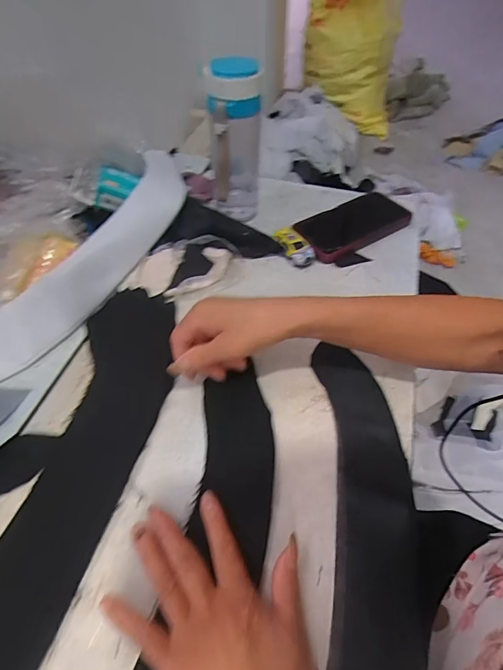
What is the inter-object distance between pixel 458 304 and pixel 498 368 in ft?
0.233

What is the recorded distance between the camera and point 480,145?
59.49 inches

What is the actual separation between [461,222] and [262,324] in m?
1.123

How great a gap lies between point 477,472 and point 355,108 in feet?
4.846

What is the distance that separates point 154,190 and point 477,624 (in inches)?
21.93

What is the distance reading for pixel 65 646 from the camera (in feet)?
0.870

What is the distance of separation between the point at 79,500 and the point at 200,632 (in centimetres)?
15.3

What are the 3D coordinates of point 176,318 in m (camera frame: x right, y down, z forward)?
(-0.083, -0.019, 0.447)

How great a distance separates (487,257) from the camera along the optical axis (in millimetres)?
1142

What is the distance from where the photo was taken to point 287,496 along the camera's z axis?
1.075 feet

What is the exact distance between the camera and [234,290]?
484 millimetres

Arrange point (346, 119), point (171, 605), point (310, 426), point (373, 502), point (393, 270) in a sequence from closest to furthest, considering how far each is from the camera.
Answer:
1. point (171, 605)
2. point (373, 502)
3. point (310, 426)
4. point (393, 270)
5. point (346, 119)

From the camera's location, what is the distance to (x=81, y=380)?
398 millimetres

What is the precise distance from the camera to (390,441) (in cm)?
35.5

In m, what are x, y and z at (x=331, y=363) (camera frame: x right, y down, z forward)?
(0.081, 0.029, 0.406)

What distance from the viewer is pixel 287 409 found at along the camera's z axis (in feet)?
1.240

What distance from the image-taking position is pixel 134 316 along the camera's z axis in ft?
1.400

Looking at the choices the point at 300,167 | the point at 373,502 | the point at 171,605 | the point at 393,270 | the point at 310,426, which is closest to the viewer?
the point at 171,605

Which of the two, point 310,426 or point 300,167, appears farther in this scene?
point 300,167

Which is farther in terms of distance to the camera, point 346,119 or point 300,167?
point 346,119

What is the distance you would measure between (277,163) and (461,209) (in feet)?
1.900

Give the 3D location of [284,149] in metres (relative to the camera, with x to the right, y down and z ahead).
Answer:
(0.100, -0.564, 1.224)
